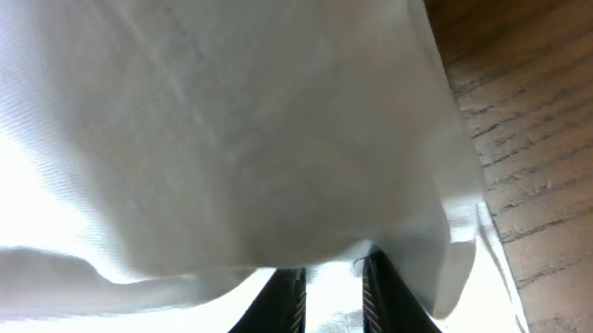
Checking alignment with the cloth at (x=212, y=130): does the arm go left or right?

left

